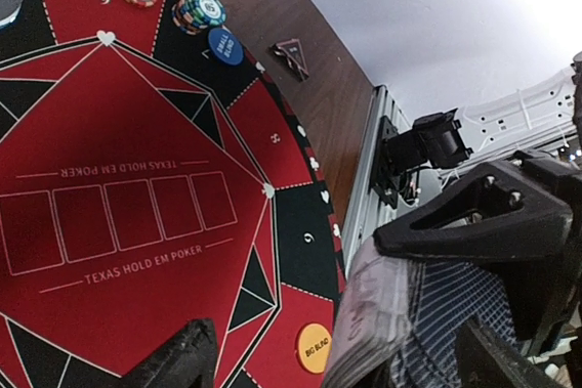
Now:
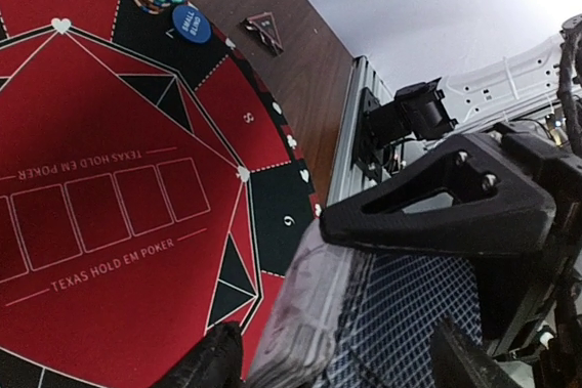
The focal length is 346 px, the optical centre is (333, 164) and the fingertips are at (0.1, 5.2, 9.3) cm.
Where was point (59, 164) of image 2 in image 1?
[100, 166]
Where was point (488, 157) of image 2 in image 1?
[512, 178]
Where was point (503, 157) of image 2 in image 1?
[524, 178]
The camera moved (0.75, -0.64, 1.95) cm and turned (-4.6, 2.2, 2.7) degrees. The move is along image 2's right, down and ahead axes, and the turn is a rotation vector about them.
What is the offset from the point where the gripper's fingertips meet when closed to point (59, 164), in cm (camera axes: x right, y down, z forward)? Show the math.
Match in image 1: (100, 166)
Lens distortion: too large to triangulate
Estimated depth ~ 16.9 cm
Right of the camera ~ -17.1 cm
Down from the camera ~ 0.0 cm
Offset = (right, down, depth) - fingertips = (-17.1, 0.0, 16.9) - (0.1, 5.2, 9.3) = (-17.2, -5.2, 7.6) cm
Between the fingers? no
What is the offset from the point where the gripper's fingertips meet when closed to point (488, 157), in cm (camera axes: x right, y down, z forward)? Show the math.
Match in image 1: (512, 178)
Lens distortion: too large to triangulate
Estimated depth ~ 12.6 cm
Right of the camera ~ 6.0 cm
Down from the camera ~ -0.3 cm
Offset = (right, down, depth) - fingertips = (6.0, -0.3, 12.6) - (0.1, 5.2, 9.3) = (5.9, -5.5, 3.3) cm
Between the fingers? no
